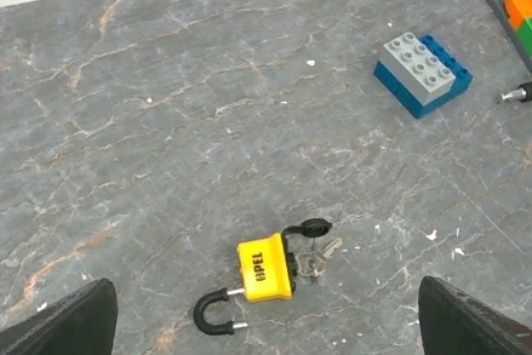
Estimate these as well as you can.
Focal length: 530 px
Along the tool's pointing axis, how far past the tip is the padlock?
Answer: 5.9 in
